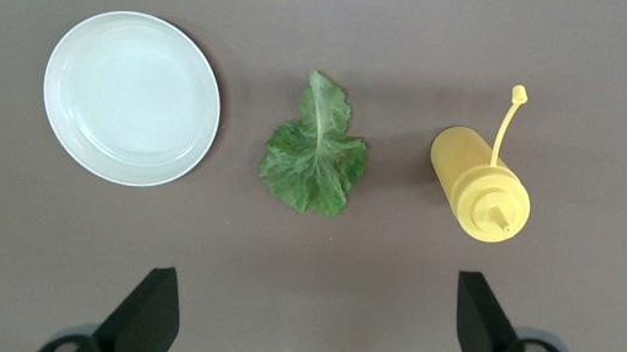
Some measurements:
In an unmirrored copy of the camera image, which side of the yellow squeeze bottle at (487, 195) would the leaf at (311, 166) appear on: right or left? left
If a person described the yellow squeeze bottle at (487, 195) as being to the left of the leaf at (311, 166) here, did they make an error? yes
